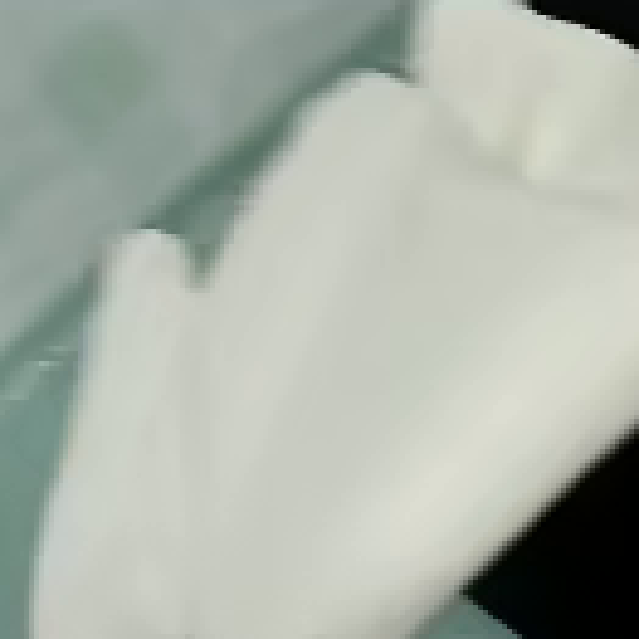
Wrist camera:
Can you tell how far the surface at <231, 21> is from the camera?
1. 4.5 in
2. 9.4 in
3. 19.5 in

3

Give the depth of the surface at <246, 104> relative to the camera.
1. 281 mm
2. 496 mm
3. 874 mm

2

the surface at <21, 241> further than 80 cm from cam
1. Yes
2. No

2

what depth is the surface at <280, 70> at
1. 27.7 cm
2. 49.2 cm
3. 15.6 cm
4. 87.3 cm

2

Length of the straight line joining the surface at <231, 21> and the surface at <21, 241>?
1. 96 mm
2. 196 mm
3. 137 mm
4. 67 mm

3

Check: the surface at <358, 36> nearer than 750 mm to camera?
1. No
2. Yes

2

